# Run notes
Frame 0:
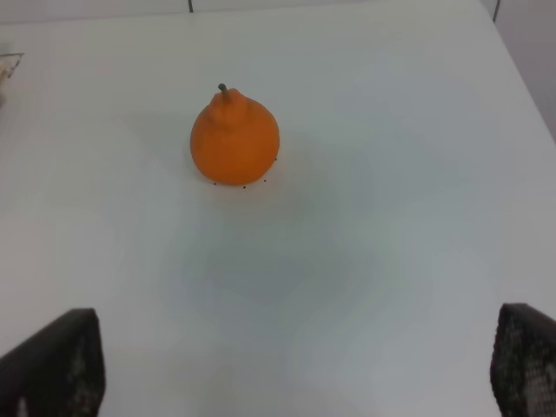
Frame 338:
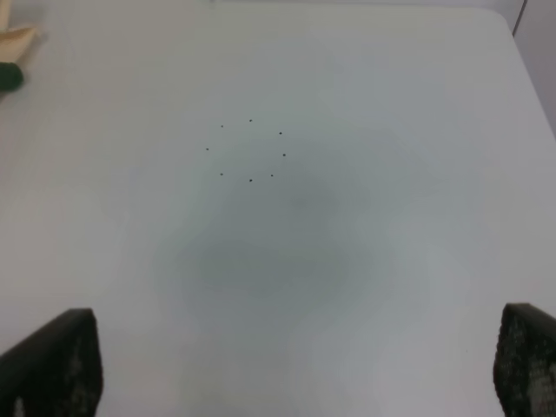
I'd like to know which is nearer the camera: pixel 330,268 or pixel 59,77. pixel 330,268
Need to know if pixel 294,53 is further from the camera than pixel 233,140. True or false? true
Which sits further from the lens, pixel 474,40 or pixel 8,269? pixel 474,40
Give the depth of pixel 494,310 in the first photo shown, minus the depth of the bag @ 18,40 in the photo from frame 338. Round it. -20cm
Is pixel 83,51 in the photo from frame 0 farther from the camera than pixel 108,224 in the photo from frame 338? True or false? true
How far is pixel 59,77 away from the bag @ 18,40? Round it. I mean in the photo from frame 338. 7cm
